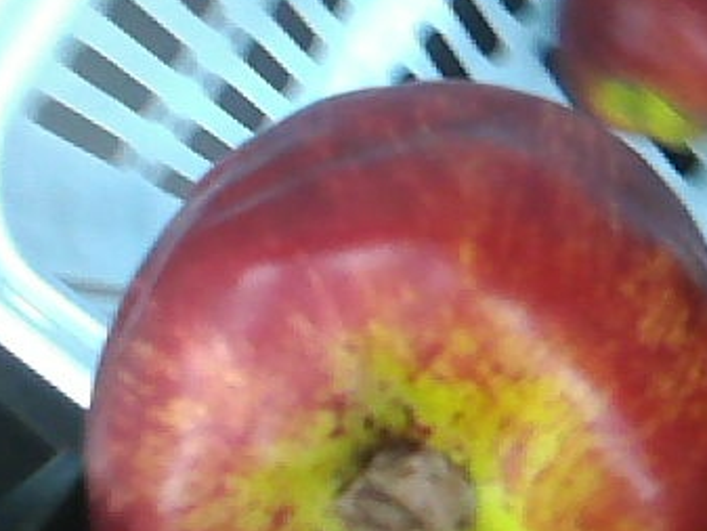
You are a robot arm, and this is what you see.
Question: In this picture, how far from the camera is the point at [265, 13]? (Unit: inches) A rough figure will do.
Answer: 13 inches or so.

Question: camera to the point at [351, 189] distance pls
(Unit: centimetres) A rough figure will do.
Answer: About 10 centimetres from the camera.

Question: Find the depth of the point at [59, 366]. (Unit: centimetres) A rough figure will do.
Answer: The camera is 25 centimetres from the point at [59, 366].

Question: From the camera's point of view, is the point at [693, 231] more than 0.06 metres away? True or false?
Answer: True

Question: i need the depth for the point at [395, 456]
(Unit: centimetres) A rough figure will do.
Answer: Approximately 10 centimetres.

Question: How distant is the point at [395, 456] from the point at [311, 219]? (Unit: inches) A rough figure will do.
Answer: 1 inch or so.

